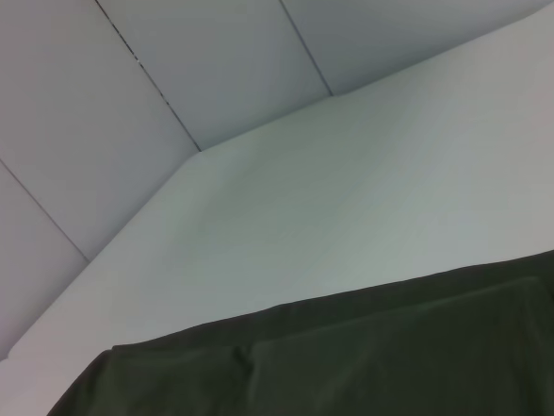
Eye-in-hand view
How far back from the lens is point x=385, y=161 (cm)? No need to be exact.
69 centimeters

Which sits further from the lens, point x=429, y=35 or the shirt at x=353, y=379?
point x=429, y=35

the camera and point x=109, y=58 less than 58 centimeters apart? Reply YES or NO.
NO

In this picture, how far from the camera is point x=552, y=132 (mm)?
537 millimeters

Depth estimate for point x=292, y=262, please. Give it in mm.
609 millimeters

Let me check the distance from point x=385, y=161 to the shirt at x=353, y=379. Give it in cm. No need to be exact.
34 centimeters

